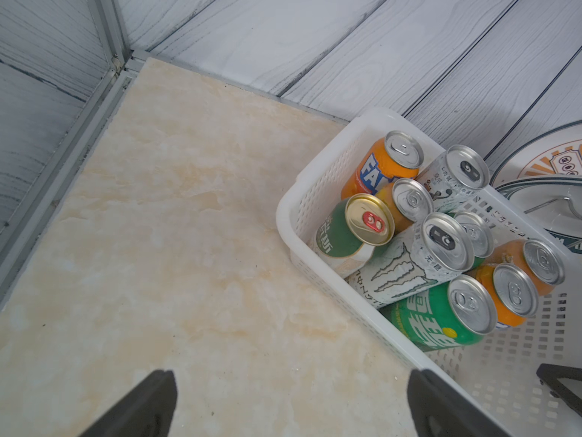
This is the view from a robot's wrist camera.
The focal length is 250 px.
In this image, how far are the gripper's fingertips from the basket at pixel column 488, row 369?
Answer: 0.321 metres
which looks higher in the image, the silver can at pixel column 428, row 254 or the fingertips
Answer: the silver can at pixel column 428, row 254
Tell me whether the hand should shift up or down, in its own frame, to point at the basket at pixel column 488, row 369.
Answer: down
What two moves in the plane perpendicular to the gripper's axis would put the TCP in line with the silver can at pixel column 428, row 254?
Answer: 0.127 metres to the right / 0.031 metres down
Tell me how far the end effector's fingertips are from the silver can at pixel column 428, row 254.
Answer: 0.182 metres
